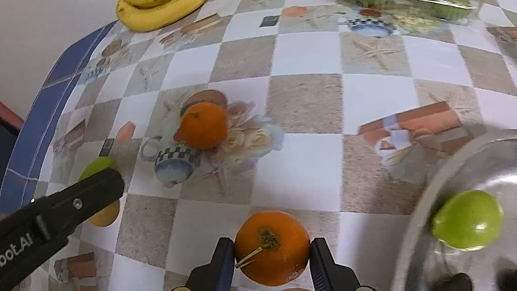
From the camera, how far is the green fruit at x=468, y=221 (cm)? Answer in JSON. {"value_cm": 11.9}
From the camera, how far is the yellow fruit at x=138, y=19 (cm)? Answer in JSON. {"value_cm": 31.0}
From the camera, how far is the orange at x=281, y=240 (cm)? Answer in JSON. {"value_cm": 10.7}
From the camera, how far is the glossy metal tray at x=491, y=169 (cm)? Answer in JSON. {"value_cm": 13.8}
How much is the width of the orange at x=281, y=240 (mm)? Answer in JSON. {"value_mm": 33}
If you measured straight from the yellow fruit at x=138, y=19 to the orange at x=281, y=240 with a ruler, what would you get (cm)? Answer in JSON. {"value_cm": 40.1}
